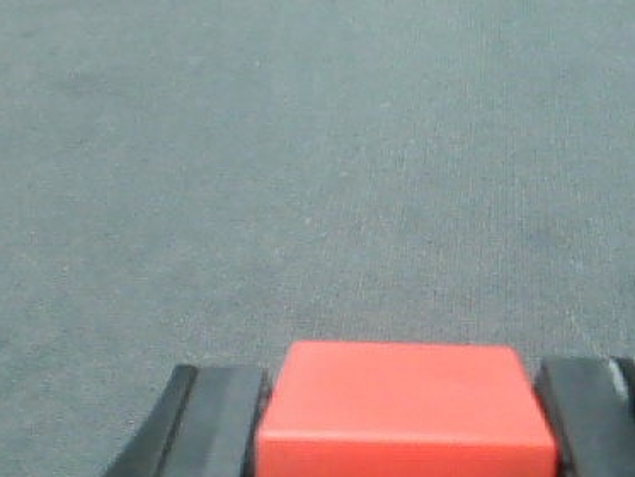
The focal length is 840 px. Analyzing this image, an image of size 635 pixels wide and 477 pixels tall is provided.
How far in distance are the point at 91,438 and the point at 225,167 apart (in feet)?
0.67

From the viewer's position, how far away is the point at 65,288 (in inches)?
19.04

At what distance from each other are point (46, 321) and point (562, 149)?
33.1cm

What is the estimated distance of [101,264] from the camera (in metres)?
0.50

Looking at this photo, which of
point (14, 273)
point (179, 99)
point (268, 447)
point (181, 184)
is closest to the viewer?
point (268, 447)

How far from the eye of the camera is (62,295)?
48.1 centimetres

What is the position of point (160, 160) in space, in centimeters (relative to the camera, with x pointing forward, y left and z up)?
(56.4, 10.3, 5.1)

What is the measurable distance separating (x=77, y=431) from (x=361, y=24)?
402mm

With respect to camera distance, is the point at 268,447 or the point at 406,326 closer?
the point at 268,447

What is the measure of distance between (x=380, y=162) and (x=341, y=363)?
444 millimetres

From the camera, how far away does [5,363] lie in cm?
44.8

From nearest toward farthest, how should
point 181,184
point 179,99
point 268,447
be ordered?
point 268,447 < point 181,184 < point 179,99

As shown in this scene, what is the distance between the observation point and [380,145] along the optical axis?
0.56 m

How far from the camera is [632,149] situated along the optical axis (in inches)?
21.24

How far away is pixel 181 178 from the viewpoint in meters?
0.55

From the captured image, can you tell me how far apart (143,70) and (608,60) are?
1.158 feet

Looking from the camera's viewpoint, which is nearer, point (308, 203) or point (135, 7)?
point (308, 203)

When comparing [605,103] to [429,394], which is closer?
[429,394]

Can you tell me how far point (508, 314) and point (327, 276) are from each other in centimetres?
10.2

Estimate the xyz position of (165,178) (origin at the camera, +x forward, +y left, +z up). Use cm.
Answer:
(55.1, 9.7, 3.9)

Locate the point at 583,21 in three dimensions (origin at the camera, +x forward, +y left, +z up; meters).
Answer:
(0.660, -0.215, 0.176)

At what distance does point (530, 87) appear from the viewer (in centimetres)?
59.8

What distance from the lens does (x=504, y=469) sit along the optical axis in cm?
9.0
